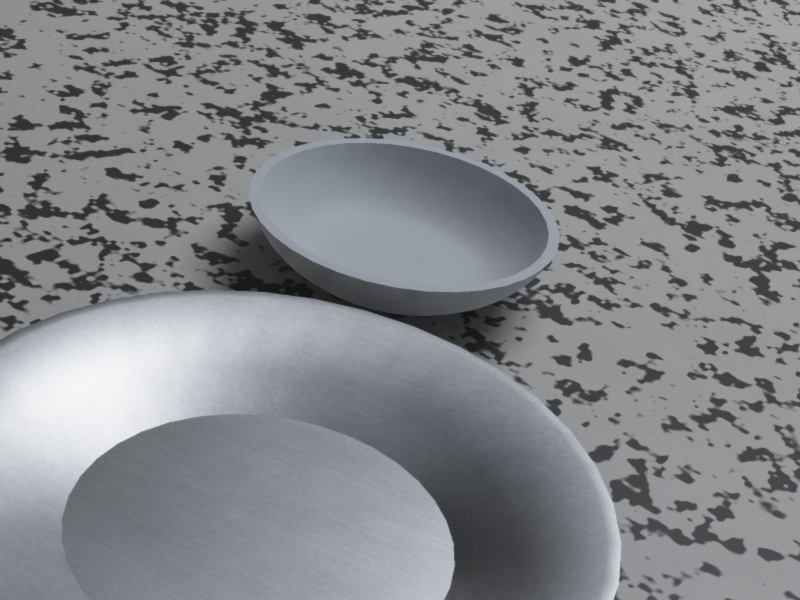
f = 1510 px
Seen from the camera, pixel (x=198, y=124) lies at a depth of 48.5 centimetres.
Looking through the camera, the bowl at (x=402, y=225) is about 44.1 centimetres away.
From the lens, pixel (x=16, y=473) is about 31.0 centimetres away.
